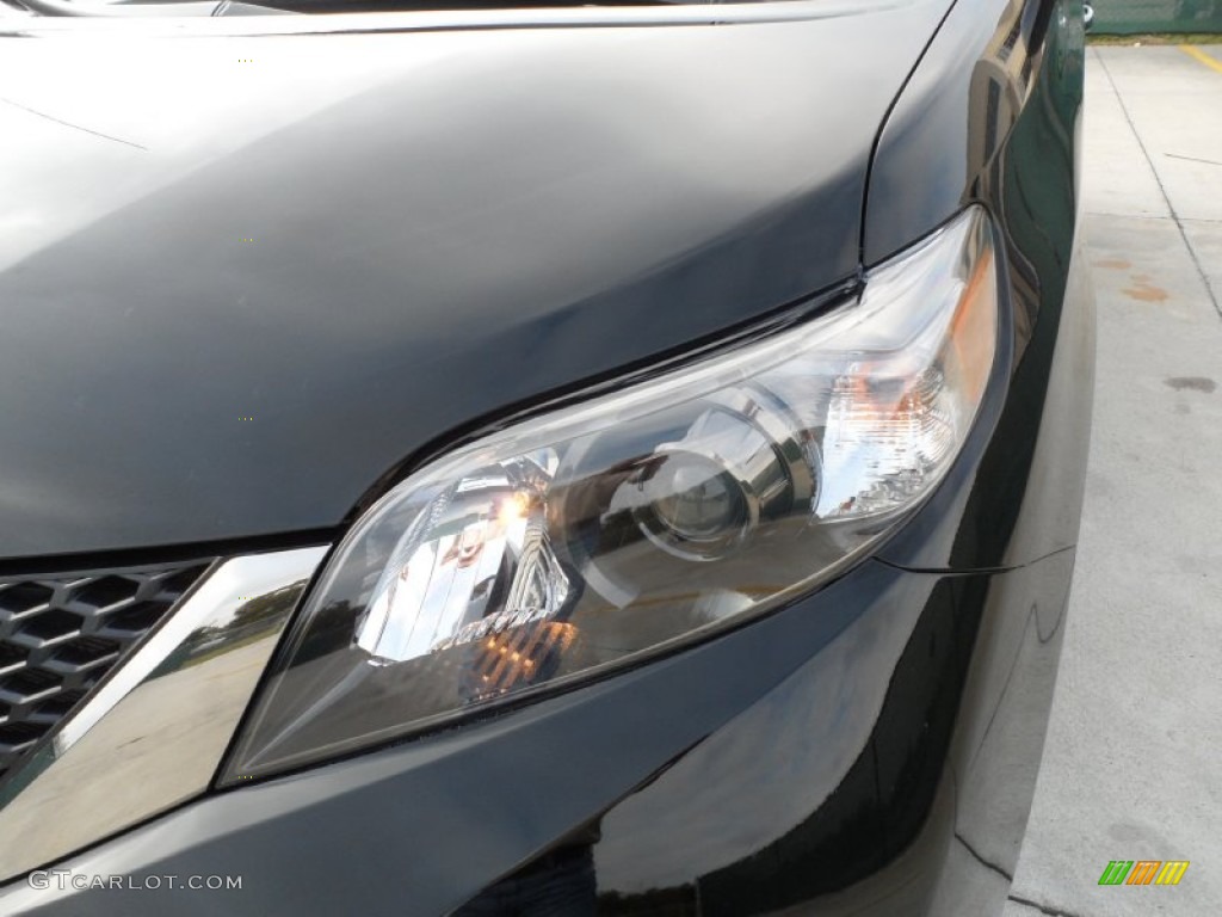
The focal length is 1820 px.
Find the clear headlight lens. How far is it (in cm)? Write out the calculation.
Location: (640, 515)
Endpoints: (230, 771), (994, 325)
Apparent size = sqrt((994 - 230)^2 + (771 - 325)^2) = 885 px
Actual size: about 60.0 cm
Depth = focal length * actual size / apparent size = 1820 * 60.0 / 885 = 123.4 cm
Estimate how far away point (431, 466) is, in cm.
122.6
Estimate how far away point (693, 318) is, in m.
1.268
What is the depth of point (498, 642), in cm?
121.1
